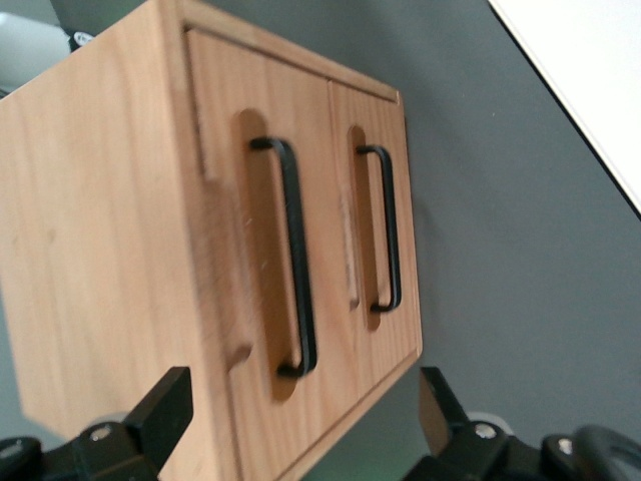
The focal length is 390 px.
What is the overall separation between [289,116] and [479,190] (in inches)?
10.01

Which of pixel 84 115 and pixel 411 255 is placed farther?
pixel 411 255

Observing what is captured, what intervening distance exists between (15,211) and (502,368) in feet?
1.781

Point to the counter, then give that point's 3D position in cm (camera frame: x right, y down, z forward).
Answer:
[501, 252], at (20.4, 1.3, 44.5)

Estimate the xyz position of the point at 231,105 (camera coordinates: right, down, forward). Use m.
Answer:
(-0.063, -0.091, 0.260)

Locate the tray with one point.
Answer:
(591,90)

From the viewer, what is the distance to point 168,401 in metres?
0.121

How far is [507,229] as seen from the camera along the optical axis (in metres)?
0.438

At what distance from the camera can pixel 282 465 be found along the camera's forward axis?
279 millimetres

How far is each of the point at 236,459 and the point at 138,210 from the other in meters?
0.170

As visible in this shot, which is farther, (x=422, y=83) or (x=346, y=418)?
(x=422, y=83)

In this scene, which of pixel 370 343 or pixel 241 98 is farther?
pixel 370 343

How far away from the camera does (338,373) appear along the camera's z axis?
35.2 centimetres

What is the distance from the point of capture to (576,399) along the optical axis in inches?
16.58

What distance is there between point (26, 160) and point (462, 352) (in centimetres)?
50.5

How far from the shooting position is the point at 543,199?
1.357 ft

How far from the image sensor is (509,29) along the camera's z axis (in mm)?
406

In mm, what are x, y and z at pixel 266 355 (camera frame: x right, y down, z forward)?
(-41, 81, 273)

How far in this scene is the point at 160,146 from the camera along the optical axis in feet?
0.744
